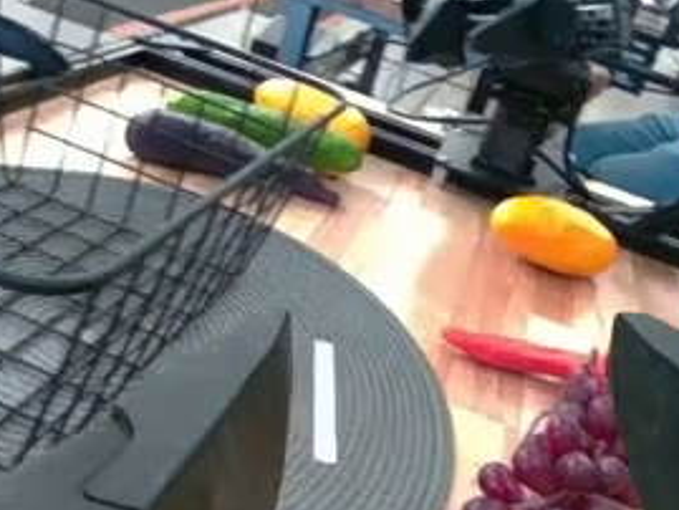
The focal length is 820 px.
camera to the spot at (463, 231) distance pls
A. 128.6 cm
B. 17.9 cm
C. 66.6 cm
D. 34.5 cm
C
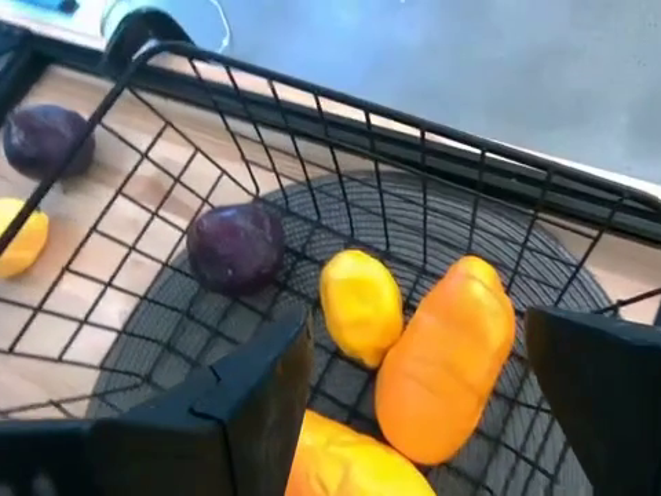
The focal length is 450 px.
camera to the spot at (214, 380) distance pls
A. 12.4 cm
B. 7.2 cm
B
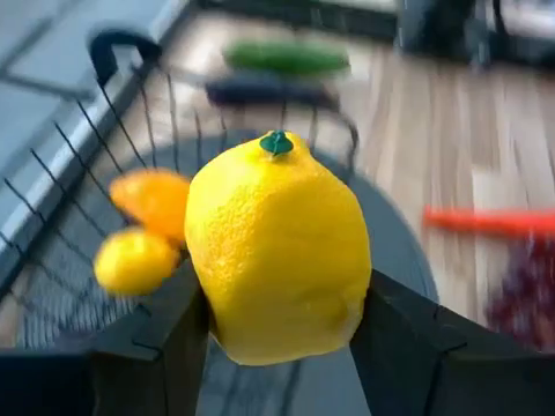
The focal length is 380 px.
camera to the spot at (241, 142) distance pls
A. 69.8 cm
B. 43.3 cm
B
